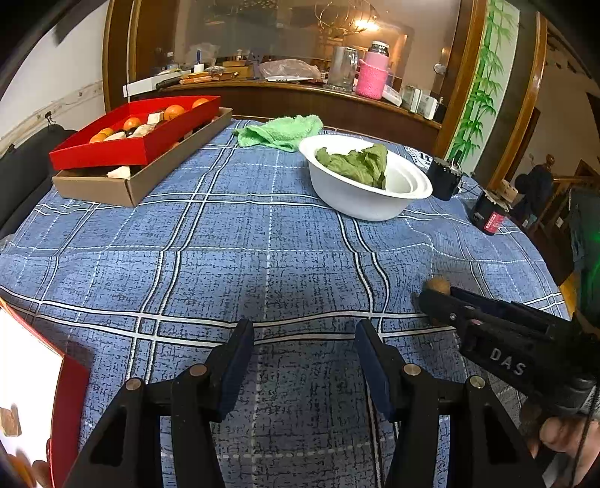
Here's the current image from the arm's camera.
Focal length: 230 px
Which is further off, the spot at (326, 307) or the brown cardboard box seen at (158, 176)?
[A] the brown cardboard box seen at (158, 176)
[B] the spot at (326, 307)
A
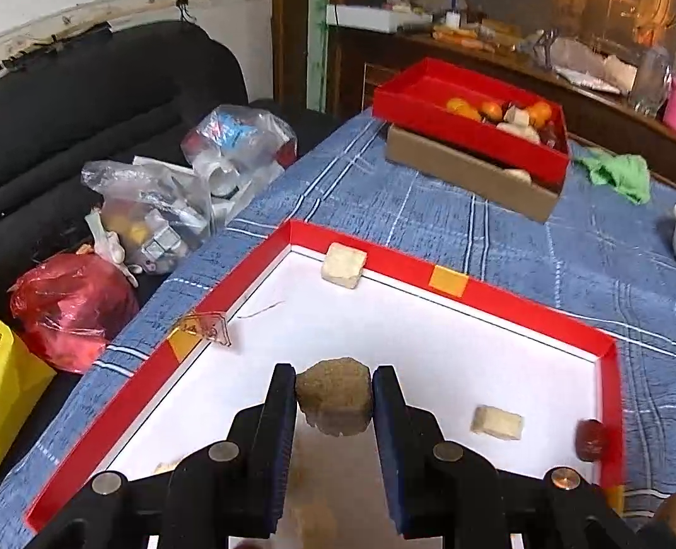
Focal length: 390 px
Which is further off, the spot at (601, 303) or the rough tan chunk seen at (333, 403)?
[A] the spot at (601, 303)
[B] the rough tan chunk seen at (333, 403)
A
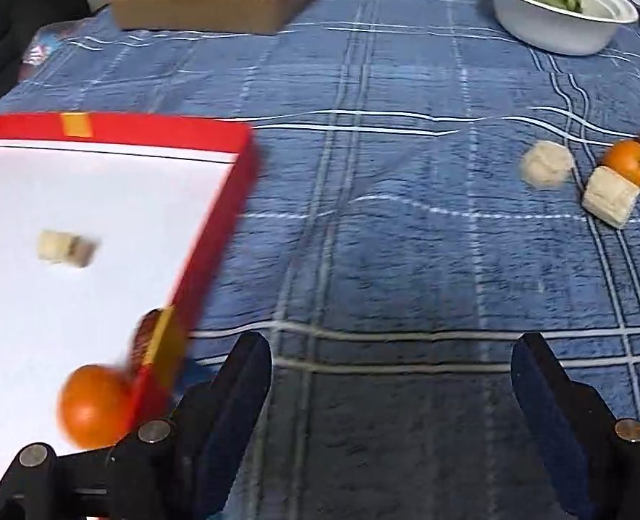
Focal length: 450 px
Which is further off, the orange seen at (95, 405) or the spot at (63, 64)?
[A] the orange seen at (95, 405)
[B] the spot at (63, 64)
B
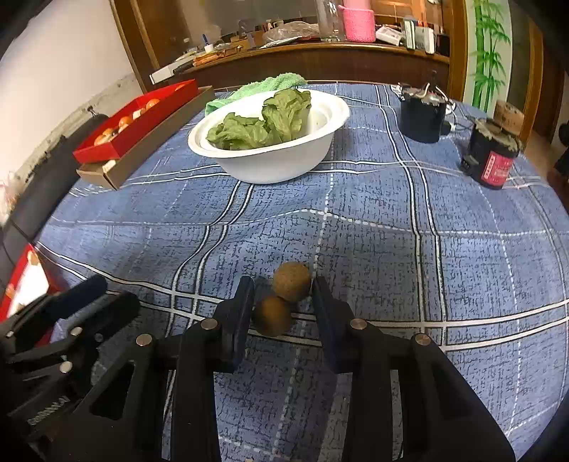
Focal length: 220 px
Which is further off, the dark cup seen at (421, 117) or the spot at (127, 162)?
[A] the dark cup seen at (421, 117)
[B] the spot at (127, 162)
B
